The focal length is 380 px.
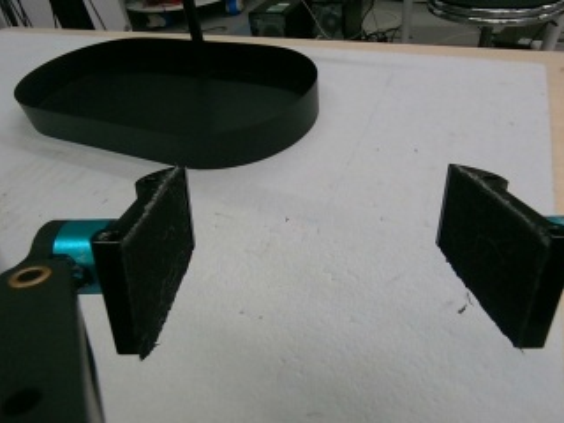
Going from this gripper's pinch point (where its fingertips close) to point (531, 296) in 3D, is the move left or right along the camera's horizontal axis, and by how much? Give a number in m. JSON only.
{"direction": "right", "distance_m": 0.038}

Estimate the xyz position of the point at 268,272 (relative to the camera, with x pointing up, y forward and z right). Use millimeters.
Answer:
(-32, 202, -7)

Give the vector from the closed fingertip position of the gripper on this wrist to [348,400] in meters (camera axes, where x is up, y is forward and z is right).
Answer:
(-0.068, 0.038, 0.016)

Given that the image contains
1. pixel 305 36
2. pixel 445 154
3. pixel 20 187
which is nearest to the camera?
pixel 445 154

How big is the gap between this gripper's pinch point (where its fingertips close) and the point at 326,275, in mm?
88

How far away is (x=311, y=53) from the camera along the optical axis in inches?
16.13

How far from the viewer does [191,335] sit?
0.180 metres

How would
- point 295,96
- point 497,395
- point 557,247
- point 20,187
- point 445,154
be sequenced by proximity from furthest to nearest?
1. point 295,96
2. point 20,187
3. point 445,154
4. point 497,395
5. point 557,247

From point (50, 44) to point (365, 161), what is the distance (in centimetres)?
52.4

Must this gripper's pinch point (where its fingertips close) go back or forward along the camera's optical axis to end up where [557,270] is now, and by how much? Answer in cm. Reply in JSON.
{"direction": "back", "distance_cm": 4.3}

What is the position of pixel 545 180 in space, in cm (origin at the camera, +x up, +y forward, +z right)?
(1.9, 22.9, 15.9)

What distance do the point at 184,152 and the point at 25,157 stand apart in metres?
0.153

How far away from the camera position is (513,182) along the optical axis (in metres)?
0.230

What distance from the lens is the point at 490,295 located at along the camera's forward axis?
8.5 centimetres

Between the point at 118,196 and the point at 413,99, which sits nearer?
the point at 118,196

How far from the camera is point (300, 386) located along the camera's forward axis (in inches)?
6.16

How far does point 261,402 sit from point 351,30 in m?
1.860

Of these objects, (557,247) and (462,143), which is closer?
(557,247)

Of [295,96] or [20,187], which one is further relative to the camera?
[295,96]

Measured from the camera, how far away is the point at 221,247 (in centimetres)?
21.8

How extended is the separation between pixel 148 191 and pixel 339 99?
0.270 metres

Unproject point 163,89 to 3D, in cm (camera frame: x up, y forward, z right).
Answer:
(12.4, 38.8, -12.1)

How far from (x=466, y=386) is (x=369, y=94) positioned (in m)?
0.250

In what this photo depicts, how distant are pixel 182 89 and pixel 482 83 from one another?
27.7 centimetres

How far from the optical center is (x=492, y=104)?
0.297 metres

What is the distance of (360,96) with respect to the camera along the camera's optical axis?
330 mm

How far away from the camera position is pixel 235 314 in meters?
0.185
